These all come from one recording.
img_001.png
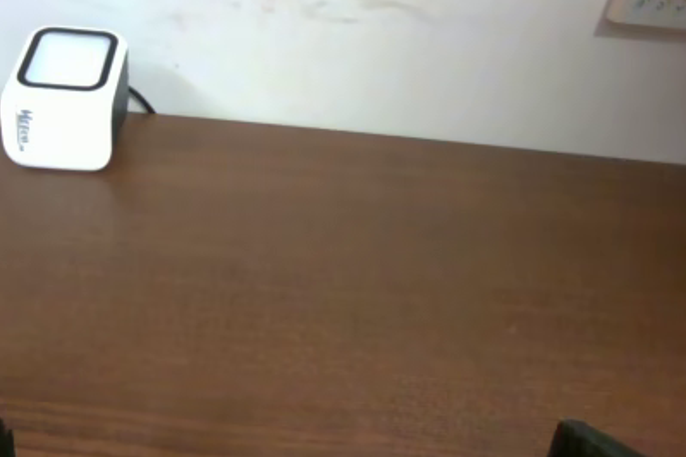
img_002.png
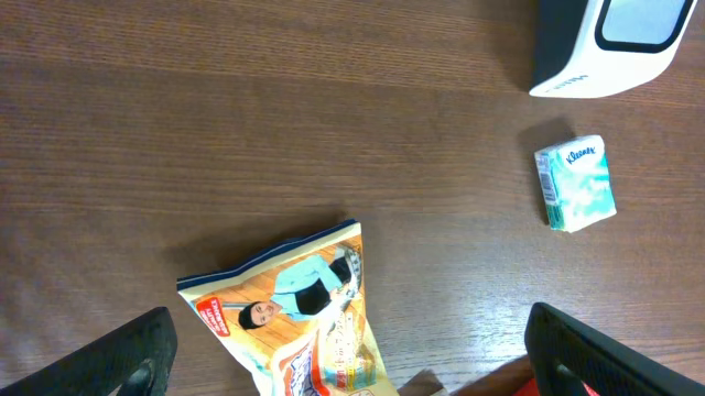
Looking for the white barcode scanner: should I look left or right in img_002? right
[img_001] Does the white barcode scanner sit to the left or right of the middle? left
